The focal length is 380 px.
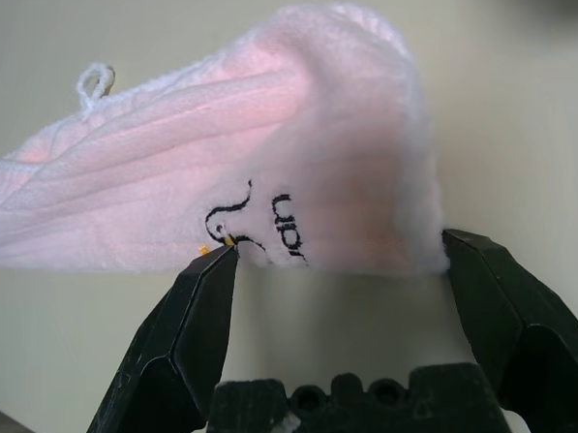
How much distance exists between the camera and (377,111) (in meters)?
0.13

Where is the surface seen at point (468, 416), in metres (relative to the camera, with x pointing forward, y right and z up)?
(0.056, 0.027, -0.030)

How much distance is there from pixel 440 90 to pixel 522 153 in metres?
0.04

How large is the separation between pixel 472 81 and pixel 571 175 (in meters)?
0.04

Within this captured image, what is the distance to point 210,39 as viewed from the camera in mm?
199

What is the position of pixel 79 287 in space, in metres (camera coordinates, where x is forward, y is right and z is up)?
(0.216, -0.120, -0.041)

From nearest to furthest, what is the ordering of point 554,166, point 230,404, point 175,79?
point 230,404, point 554,166, point 175,79

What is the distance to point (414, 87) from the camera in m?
0.13

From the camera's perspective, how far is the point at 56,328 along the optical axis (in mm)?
221

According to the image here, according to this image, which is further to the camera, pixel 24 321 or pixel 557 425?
pixel 24 321

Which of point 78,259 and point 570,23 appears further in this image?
point 78,259

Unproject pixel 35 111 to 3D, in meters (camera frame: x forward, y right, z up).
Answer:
(0.277, -0.185, 0.076)

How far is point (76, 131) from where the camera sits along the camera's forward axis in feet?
0.69

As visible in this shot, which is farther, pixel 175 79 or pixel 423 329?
pixel 175 79

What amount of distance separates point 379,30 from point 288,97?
0.140ft

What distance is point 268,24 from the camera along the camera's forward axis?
0.530ft

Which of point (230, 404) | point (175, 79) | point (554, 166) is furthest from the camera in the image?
point (175, 79)

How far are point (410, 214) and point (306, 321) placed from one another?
5.5cm

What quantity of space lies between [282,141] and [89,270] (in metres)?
0.14

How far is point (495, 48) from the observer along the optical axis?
4.98 inches

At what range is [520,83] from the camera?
0.395 feet

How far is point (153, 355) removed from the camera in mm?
76

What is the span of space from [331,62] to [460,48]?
45mm
